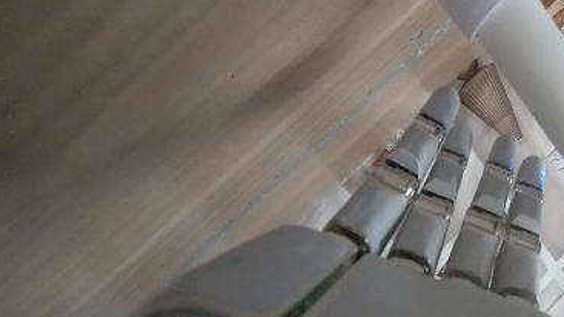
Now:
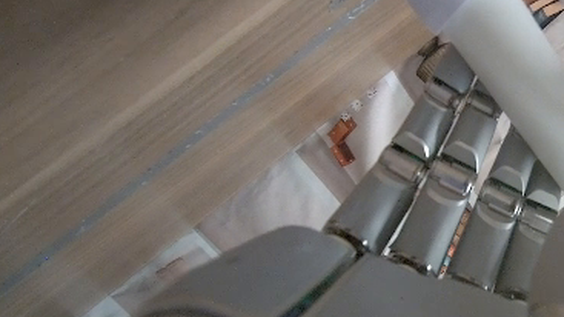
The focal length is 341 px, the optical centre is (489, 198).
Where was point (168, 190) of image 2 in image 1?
[236, 240]
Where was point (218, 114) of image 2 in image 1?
[295, 162]
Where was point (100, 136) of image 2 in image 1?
[200, 200]
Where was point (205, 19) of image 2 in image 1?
[312, 72]
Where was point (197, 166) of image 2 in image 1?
[264, 214]
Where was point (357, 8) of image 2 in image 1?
[427, 42]
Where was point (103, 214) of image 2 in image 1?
[181, 272]
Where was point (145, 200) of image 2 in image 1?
[216, 253]
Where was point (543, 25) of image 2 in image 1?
out of view
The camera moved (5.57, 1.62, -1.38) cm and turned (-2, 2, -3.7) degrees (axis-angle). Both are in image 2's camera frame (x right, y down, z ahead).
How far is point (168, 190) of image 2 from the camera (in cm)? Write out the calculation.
In image 1: (236, 240)
Lens distortion: small
Corrected for the turn = (236, 240) rotated by (2, -2, 3.7) degrees = (216, 212)
Parallax in x = 216 − 168 = 48 px
Pixels from centre = 216 − 489 = -273 px
Depth = (focal length × move right − pixels from centre × move ahead) / parallax = (341 × 5.57 − (-273) × (-1.38)) / 48 = (1899.37 − 376.74) / 48 = 1522.63 / 48 = 31.7 cm
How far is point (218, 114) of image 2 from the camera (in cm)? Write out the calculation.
In image 1: (295, 162)
Lens distortion: small, but non-square pixels can throw off triangulation
Estimated depth ≈ 26.0 cm
